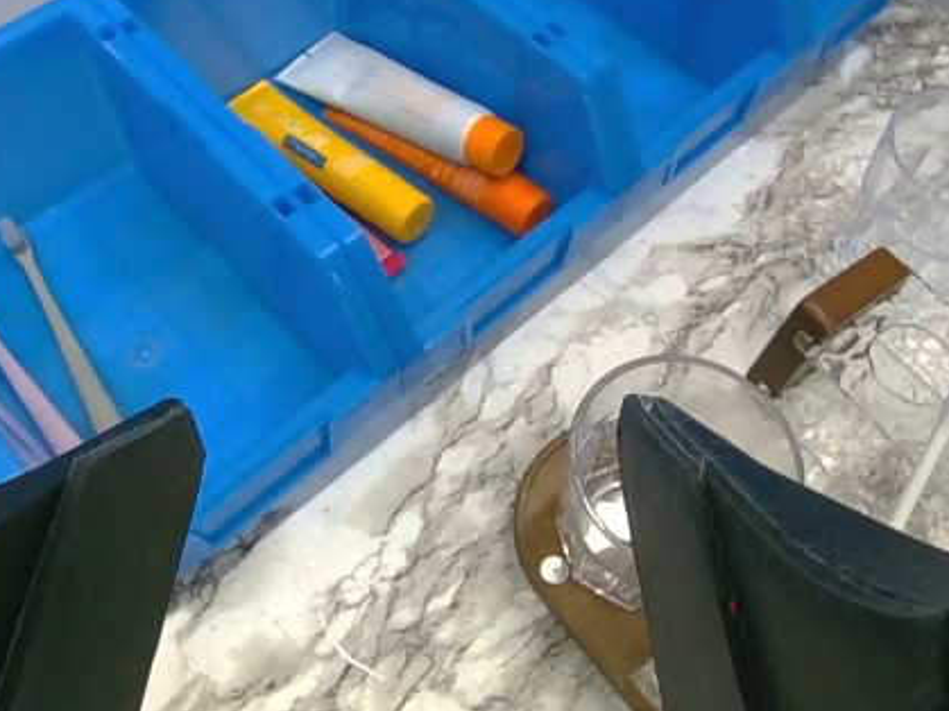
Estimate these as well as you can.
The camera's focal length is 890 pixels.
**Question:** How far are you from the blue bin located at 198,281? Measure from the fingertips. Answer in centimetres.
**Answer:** Around 34.4 cm, I'd say.

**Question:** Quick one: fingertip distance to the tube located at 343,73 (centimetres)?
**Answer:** That's about 40.6 cm.

